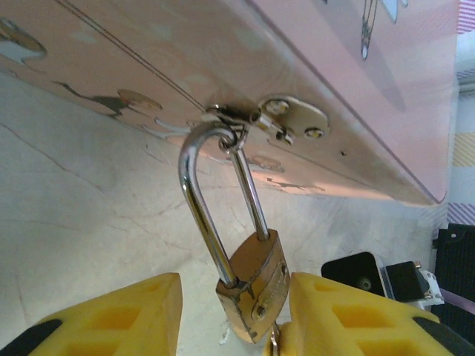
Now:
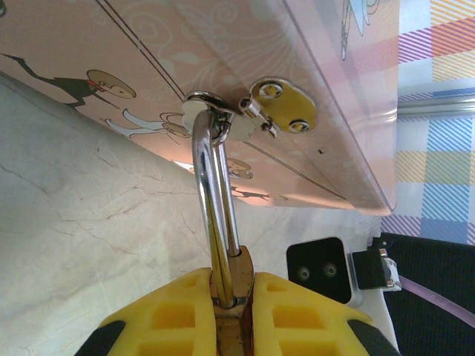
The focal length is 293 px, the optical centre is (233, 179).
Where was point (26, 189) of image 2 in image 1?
[83, 187]
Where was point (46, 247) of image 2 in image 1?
[104, 242]
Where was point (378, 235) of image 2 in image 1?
[446, 226]
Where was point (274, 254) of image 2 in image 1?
[329, 248]
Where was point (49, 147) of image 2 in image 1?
[101, 146]
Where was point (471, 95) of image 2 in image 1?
out of view
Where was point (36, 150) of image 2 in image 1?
[90, 149]
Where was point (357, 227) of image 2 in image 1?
[419, 218]
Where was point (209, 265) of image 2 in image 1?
hidden
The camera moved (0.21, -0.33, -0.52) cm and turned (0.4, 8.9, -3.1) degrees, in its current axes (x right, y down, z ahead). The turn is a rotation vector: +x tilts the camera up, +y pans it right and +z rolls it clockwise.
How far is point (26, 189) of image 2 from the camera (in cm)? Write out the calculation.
Same point in image 1: (83, 187)
Lens distortion: small
Corrected for the turn = (83, 187) rotated by (-0.4, -8.9, 3.1) degrees = (20, 180)
Parallax in y = 180 - 189 = -9 px, too small to triangulate
Depth by eye ≈ 10.2 cm
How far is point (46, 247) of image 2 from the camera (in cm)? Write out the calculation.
Same point in image 1: (104, 242)
Lens distortion: small
Corrected for the turn = (104, 242) rotated by (-0.4, -8.9, 3.1) degrees = (41, 241)
Parallax in y = 241 - 247 = -6 px, too small to triangulate
Depth by eye ≈ 10.8 cm
